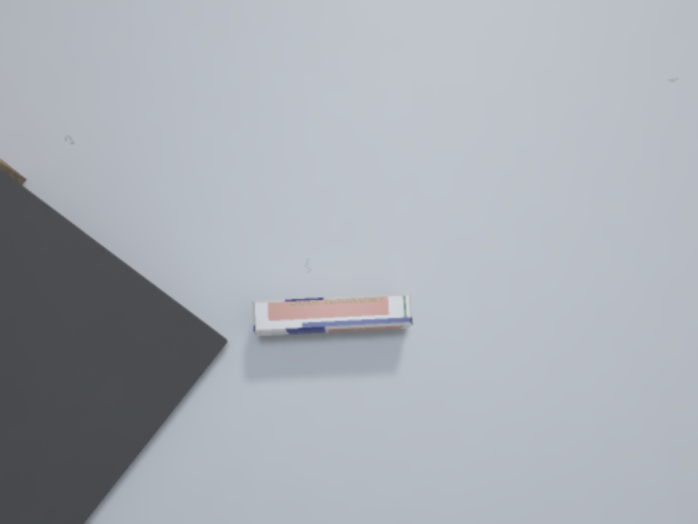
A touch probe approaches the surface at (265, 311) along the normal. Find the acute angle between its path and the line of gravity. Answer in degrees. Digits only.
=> 0
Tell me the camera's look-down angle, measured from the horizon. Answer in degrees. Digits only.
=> 82
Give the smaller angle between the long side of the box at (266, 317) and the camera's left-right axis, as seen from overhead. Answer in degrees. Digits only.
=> 3
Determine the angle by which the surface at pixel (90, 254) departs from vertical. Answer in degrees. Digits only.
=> 65
